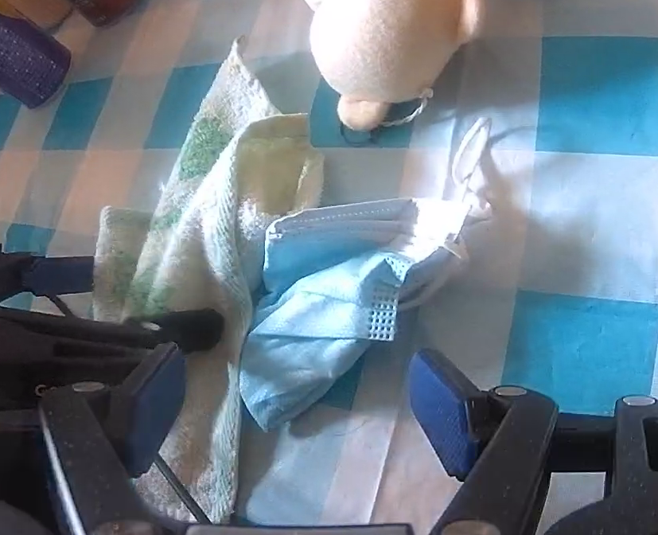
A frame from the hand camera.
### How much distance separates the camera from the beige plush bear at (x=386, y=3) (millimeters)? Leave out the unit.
214

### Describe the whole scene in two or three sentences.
A crumpled disposable mask lies next to a pale towel on a checked cloth, with part of a beige soft toy above them. Black gripper parts with blue pads reach in from the lower part of the view. Bright light falls across the cloth and leaves soft shadows.

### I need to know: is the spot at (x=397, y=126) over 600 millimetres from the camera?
No

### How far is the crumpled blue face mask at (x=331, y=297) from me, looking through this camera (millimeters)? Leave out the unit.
219

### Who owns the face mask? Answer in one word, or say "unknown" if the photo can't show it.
Unknown

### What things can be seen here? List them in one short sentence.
There is a blue face mask, a pale towel with green patches, part of a beige soft toy, a purple cylindrical object and a checked cloth, along with the black and blue gripper.

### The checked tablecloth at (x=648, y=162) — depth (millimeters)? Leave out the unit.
203

